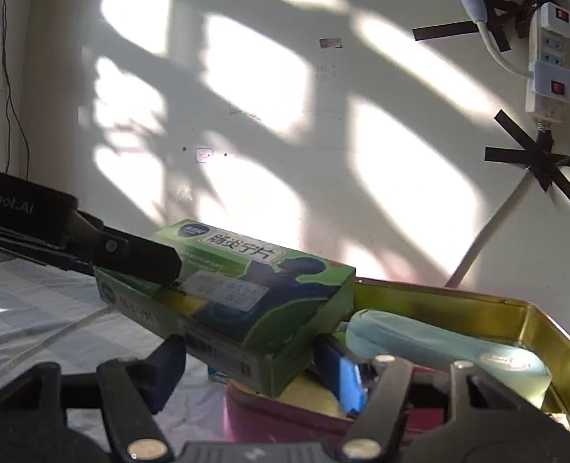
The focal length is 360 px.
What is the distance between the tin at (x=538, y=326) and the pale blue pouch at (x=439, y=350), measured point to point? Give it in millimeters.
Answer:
Around 198 mm.
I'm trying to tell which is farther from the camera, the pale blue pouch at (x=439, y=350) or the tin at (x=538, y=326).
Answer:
The farther one is the tin.
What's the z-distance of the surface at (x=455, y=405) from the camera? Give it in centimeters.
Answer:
It's 6.6 cm away.
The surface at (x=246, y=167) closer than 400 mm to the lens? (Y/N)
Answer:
N
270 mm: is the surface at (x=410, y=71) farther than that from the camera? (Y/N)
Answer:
Y
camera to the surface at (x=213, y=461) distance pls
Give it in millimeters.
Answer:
It's about 50 mm away.
